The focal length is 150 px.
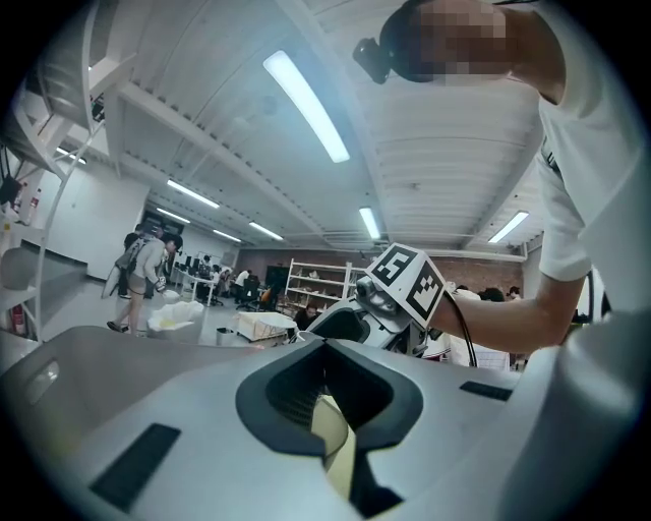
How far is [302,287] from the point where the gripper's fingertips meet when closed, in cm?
494.6

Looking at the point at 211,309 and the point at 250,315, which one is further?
the point at 211,309

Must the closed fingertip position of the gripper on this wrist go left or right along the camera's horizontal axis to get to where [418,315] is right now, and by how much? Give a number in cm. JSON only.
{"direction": "right", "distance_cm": 9.4}

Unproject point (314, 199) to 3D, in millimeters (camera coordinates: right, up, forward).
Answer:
(-197, 1363, 3154)

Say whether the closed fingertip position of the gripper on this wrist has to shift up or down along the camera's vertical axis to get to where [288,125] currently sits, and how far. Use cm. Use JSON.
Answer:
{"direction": "up", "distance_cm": 178.0}

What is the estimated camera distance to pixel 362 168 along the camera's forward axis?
206.5cm

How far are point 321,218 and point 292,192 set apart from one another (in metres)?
1.149

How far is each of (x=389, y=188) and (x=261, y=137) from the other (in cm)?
213.6

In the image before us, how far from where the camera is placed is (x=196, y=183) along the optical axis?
2.840 metres

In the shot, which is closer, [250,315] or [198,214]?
[250,315]

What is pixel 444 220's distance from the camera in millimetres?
2746

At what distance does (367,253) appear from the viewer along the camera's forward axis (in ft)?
15.094

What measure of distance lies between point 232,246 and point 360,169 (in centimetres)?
524.2

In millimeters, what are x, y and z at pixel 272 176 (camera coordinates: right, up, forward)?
(-964, 1618, 2562)

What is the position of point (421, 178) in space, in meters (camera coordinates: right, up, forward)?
(1.476, 1.286, 1.929)

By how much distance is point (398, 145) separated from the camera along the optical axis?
1.520 metres

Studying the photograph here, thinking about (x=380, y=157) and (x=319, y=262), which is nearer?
(x=380, y=157)

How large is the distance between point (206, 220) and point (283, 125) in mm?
4815

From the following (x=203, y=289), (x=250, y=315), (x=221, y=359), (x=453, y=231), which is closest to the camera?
(x=221, y=359)

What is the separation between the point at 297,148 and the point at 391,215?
2.299m

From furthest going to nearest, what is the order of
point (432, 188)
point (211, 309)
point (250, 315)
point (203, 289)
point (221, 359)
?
1. point (203, 289)
2. point (211, 309)
3. point (250, 315)
4. point (432, 188)
5. point (221, 359)

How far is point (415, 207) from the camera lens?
263.5 centimetres

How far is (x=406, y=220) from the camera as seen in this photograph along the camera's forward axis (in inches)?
124.61

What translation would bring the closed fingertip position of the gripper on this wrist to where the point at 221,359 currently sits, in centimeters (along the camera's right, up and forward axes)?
(-21.1, -13.8, 13.2)

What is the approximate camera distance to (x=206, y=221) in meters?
4.632

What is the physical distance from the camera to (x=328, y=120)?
110.3 cm

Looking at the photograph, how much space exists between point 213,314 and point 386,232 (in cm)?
470.0
